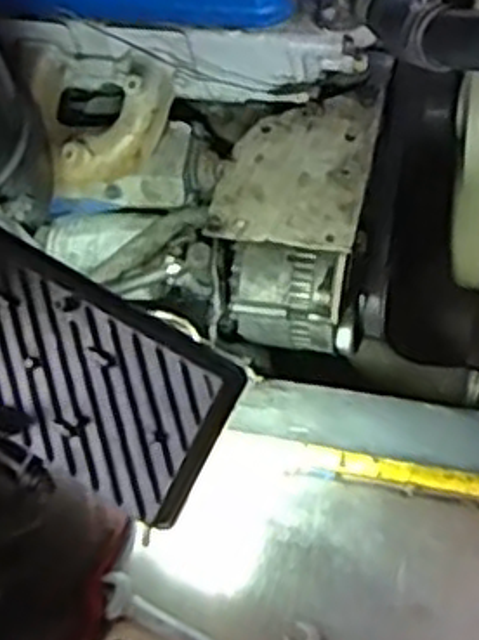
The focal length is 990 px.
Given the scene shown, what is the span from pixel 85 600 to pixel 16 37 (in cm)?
60.0

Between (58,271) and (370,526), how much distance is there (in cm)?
26.2

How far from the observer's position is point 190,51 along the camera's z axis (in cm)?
96.1

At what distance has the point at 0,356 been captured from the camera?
586 millimetres

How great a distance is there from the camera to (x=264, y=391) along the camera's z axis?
86.1 cm

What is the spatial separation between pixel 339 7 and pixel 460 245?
1.015 feet

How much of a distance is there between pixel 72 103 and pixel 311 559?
1.967 feet

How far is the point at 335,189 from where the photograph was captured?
925 millimetres

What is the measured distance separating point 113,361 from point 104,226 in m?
0.591

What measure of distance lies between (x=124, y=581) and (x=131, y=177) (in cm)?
48.0

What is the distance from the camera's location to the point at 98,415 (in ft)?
1.854

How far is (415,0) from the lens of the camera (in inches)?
31.51

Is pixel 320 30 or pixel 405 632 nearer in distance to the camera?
pixel 405 632

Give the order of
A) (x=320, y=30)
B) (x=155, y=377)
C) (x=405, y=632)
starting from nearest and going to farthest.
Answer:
(x=155, y=377) → (x=405, y=632) → (x=320, y=30)

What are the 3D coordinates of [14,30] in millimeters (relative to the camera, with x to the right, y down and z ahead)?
(-225, -292, 1006)

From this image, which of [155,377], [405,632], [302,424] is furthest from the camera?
[302,424]

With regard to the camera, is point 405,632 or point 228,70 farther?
point 228,70

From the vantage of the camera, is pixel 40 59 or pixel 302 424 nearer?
pixel 302 424

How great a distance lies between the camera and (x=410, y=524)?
652mm

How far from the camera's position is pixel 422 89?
1062 mm

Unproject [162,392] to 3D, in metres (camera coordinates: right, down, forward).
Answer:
(-0.042, 0.039, 0.550)

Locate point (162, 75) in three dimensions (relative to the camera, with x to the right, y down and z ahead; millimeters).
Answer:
(-75, -240, 969)

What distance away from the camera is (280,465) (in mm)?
688
